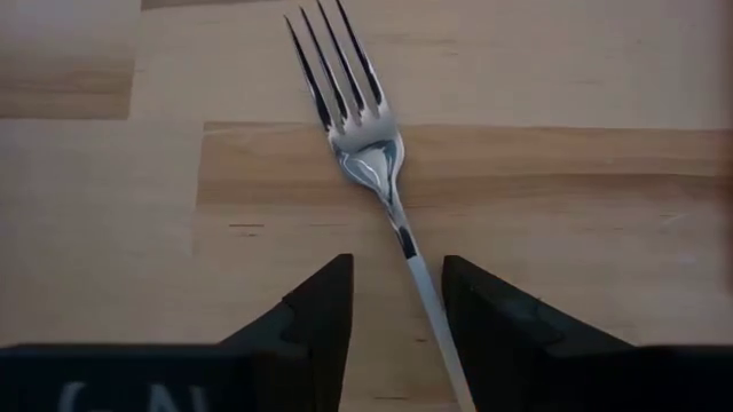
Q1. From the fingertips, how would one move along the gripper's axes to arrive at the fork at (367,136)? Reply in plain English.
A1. The arm brings its fingertips to the fork at (367,136) by translating the gripper 0.4 inches to the left, 1.5 inches up and 0.8 inches forward.

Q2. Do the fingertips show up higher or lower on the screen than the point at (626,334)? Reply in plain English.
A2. In the image, the fingertips appear higher than the point at (626,334).

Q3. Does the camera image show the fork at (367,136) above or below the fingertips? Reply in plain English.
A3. The fork at (367,136) appears above the fingertips in the camera image.

